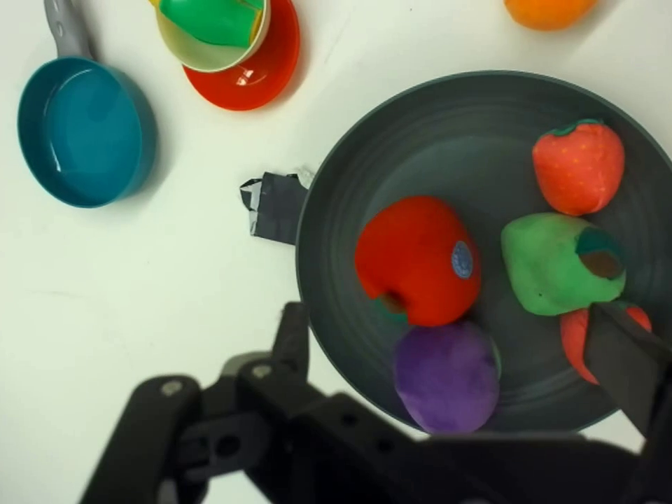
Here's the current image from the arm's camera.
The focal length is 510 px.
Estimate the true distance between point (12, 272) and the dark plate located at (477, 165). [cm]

43.0cm

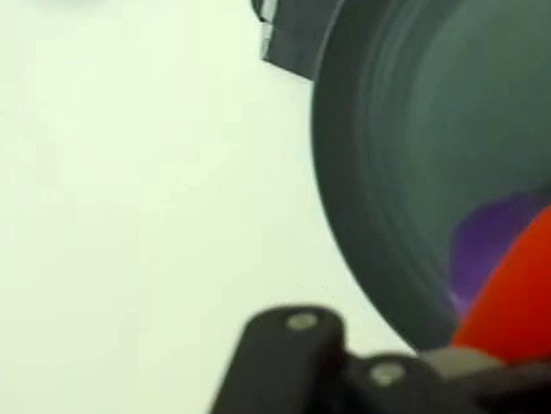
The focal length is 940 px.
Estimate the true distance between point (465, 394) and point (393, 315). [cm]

35.2cm

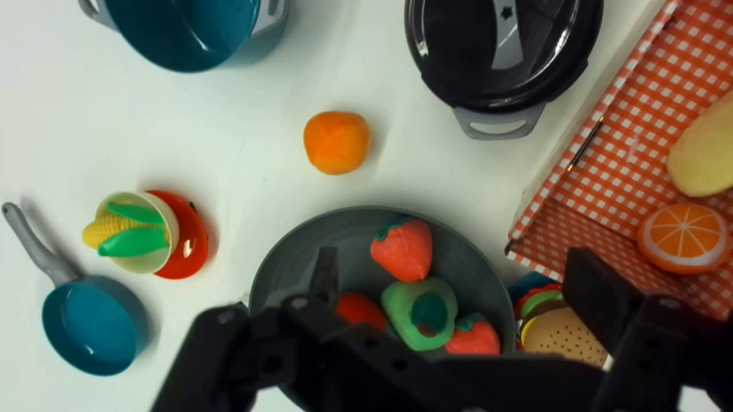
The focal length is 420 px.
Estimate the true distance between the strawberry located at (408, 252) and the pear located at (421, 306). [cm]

4.4cm

